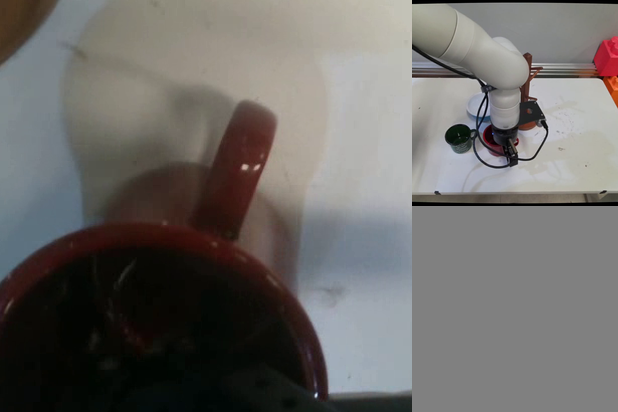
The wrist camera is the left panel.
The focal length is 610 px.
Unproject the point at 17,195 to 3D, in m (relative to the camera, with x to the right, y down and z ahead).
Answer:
(-0.077, -0.004, 0.254)

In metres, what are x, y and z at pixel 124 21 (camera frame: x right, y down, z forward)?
(-0.031, -0.070, 0.230)

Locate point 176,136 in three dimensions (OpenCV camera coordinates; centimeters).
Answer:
(-1.2, -2.8, 24.1)

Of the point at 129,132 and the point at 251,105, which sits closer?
the point at 251,105

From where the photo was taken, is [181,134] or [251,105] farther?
[181,134]

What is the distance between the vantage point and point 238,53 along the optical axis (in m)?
0.230

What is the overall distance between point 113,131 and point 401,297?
13.8 centimetres

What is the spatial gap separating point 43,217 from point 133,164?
0.045m

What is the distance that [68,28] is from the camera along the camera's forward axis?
232 mm

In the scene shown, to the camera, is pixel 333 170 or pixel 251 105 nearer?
pixel 251 105

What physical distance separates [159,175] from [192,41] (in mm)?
54

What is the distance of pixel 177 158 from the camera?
24.4cm

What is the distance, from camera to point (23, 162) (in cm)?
25.0

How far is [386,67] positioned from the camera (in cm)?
22.7

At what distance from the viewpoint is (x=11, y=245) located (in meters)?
0.261

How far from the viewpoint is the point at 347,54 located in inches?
8.93

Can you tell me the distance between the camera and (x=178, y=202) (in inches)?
9.32

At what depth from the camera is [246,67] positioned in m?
0.231

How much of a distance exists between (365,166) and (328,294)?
58mm

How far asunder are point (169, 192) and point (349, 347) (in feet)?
0.342

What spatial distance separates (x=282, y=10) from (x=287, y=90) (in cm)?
2.9
